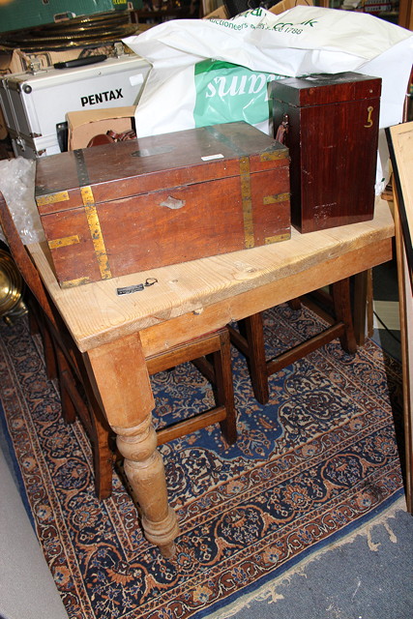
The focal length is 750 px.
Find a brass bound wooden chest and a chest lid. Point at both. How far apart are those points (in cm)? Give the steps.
Brass bound wooden chest: pixel (162, 201), depth: about 153.0 cm
Chest lid: pixel (152, 164), depth: about 155.1 cm
Gap in the image plane: about 8.2 cm
Depth gap = 155.1 - 153.0 = 2.1 cm
Total distance = sqrt(gap in the image plane^2 + depth gap^2) = sqrt(8.2^2 + 2.1^2) = 8.5 cm
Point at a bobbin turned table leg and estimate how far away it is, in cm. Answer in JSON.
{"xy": [135, 432], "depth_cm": 160.3}
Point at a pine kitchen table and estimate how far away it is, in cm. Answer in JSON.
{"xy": [185, 320], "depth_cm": 154.4}
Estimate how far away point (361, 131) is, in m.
1.588
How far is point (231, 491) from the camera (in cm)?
198.7
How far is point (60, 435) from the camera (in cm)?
228.9
